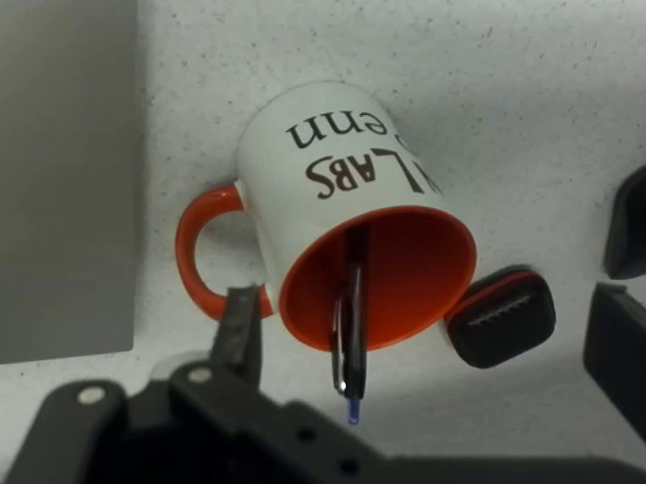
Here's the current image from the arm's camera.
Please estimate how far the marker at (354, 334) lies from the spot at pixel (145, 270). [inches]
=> 5.3 inches
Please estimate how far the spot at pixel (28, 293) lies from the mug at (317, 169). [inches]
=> 6.5 inches
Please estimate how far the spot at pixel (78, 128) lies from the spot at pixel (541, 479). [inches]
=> 9.0 inches
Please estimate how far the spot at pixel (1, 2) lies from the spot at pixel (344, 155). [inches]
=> 5.5 inches
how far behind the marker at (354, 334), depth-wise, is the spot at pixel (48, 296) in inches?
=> 1.7 inches
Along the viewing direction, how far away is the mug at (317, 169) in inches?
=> 10.0 inches
